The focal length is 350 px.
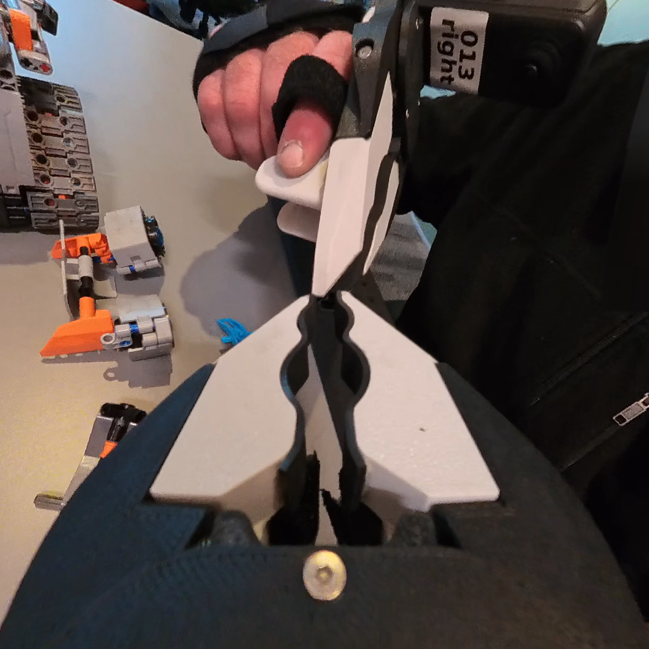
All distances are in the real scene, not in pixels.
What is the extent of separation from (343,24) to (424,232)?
243.2 centimetres

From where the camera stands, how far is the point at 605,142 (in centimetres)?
28.3

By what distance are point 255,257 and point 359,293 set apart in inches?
4.30

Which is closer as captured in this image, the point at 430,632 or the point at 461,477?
the point at 430,632

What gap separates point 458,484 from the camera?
64 mm

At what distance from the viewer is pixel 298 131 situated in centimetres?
15.5

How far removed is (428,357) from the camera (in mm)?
96

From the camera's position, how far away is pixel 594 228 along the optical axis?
27.6 centimetres

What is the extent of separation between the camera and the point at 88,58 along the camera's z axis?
15.76 inches

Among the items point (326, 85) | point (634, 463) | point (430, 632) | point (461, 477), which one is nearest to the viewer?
point (430, 632)

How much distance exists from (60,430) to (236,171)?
32.4 cm

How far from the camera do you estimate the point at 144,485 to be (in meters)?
0.07

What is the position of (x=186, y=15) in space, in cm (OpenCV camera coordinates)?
(-69.6, -155.8, 181.1)

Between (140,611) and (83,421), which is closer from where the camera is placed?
(140,611)

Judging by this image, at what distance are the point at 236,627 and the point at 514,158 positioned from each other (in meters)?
0.40

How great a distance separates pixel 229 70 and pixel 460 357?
0.29 meters

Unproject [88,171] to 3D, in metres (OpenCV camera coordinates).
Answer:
(-0.159, -0.103, 0.240)

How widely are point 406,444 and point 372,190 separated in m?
0.12

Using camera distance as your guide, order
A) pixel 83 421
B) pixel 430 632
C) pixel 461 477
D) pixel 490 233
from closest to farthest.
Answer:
1. pixel 430 632
2. pixel 461 477
3. pixel 83 421
4. pixel 490 233

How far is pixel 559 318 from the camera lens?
0.915ft

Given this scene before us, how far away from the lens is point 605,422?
0.829ft

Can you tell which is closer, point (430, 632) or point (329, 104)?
point (430, 632)

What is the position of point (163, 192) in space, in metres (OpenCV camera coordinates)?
(-0.152, -0.124, 0.335)
